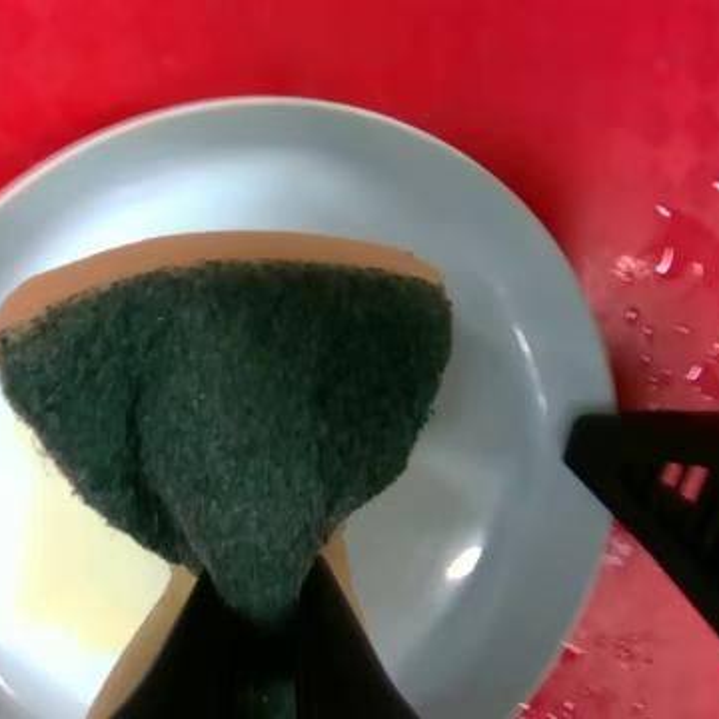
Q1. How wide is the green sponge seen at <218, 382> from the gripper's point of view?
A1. ~4.1 centimeters.

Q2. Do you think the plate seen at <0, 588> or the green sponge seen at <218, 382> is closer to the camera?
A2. The green sponge.

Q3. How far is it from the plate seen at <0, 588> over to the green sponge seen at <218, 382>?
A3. ~11.4 centimeters.

